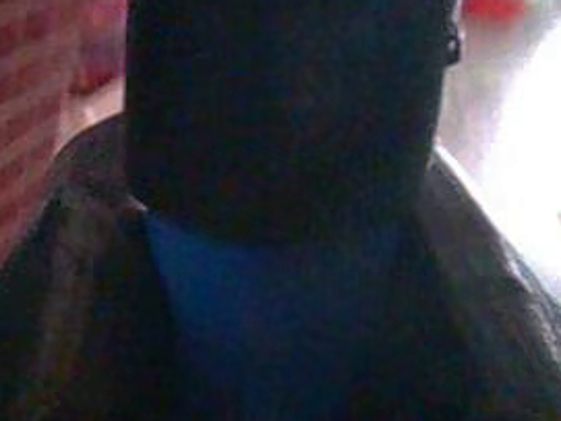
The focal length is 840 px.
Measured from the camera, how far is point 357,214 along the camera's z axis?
65mm

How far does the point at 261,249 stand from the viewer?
65 millimetres

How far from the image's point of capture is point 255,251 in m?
0.065

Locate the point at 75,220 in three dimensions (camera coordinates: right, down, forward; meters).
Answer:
(-0.016, 0.001, 0.066)

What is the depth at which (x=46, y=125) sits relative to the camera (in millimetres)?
774

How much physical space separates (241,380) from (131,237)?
1.5 cm

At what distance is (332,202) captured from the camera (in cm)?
6.3

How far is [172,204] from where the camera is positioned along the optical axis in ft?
0.212

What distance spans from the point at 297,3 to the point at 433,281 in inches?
0.96

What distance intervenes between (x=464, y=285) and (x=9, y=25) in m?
0.621

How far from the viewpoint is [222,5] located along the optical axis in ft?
0.185

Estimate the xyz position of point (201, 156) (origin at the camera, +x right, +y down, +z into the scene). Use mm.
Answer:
(-6, -4, 62)

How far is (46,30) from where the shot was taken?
2.266 ft

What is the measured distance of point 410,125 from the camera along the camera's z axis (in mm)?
64

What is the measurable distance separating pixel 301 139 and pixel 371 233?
1.1cm

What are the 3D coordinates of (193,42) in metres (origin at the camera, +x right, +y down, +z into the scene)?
(-0.006, -0.012, 0.058)
